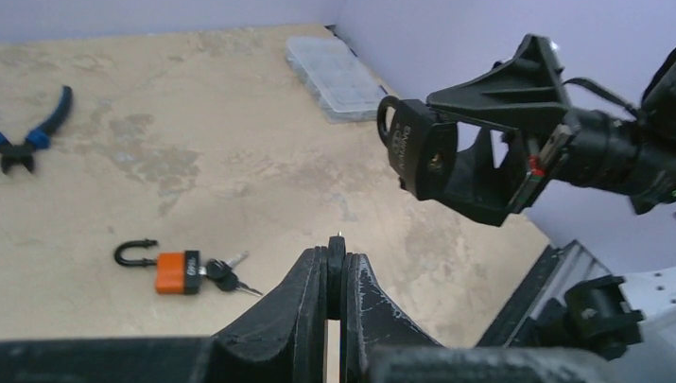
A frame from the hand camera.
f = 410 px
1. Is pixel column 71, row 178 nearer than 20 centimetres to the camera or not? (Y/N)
N
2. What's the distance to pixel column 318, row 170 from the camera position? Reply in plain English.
Pixel column 318, row 170 sits about 63.6 centimetres away.
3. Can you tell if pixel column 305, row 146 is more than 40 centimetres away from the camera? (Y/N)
Y
